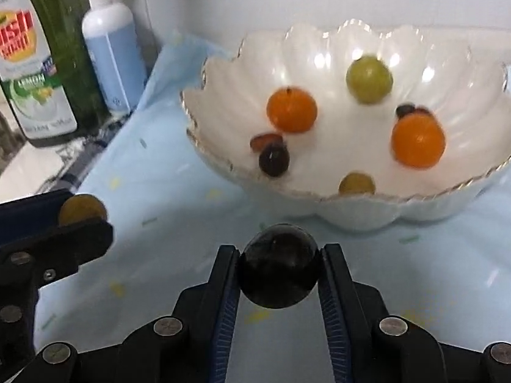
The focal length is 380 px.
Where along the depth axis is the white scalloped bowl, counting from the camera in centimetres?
22.9

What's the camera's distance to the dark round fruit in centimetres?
10.8

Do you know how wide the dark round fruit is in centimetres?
2.8

